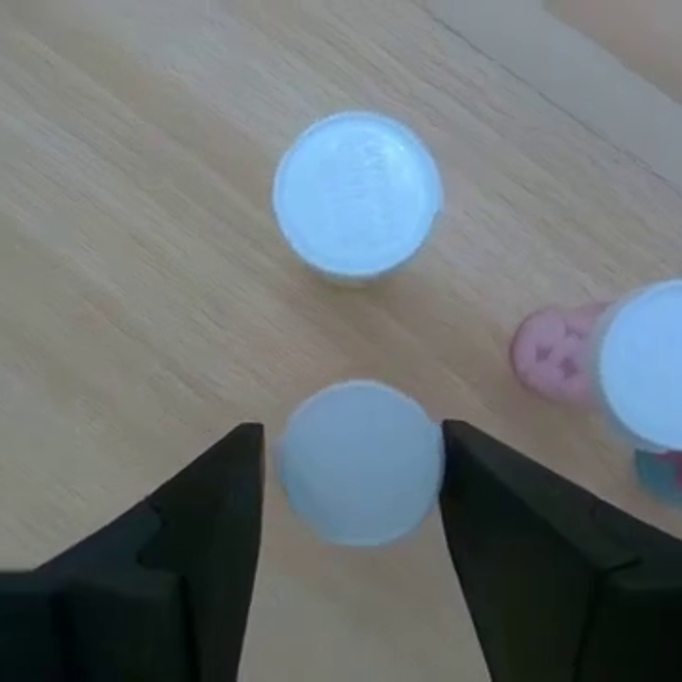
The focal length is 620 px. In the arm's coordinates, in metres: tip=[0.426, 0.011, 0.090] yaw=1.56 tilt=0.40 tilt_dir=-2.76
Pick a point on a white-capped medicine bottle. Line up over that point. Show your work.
White-capped medicine bottle: at (358, 461)
Where the gripper would land: (351, 448)
Error right in the image ≈ 0.002 m
Error up in the image ≈ 0.000 m
Image right, in the arm's axes = (cos(yaw), sin(yaw)) = (cos(1.56), sin(1.56)) = (0.011, 1.000)
Image up, in the arm's axes = (-sin(yaw), cos(yaw)) = (-1.000, 0.011)
Move = error right × image right + error up × image up = 0.002 × (0.011, 1.000) + 0.000 × (-1.000, 0.011) = (0.000, 0.002) m
Target = tip + move = (0.426, 0.011) + (0.000, 0.002) = (0.426, 0.013) m
Distance to move = √(0.000² + 0.002²) = 0.002 m
Already lined up (within 0.02 m)? 0.002 < 0.02, so yes
